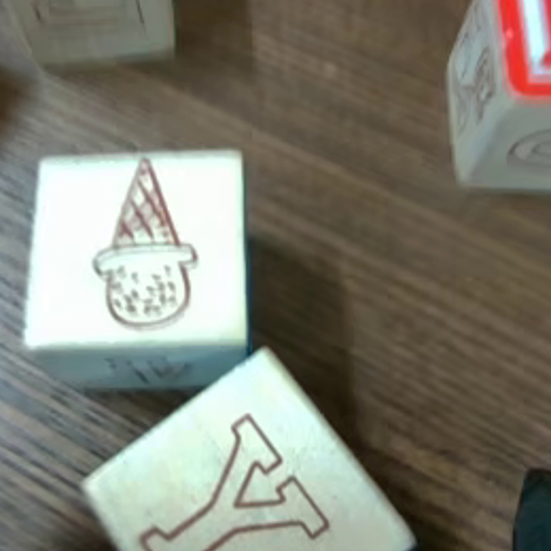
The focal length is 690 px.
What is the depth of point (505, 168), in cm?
13.2
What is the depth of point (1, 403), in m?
0.125
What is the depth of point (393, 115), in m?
0.146
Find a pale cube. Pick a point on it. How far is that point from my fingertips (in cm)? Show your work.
Where the fingertips would meet: at (244, 502), depth ≈ 9.5 cm
Pale cube: at (136, 276), depth ≈ 10.1 cm
Forward = object depth - fingertip depth = 10.1 - 9.5 = 0.6 cm
Right of the fingertips ≈ -1.6 cm
Down from the fingertips ≈ -3.1 cm
Total distance = √(forward² + right² + down²) = √(0.6² + (-1.6)² + (-3.1)²) = 3.5 cm
